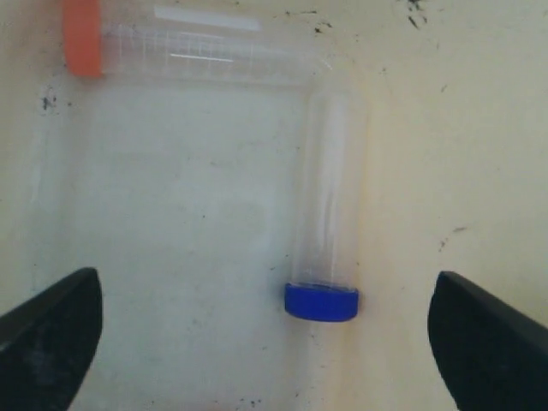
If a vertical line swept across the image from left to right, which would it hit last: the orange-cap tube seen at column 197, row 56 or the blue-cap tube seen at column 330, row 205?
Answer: the blue-cap tube
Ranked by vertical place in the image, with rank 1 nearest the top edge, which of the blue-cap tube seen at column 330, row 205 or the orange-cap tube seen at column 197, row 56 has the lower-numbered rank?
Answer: the orange-cap tube
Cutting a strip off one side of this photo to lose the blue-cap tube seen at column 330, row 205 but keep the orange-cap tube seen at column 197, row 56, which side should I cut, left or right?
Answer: right
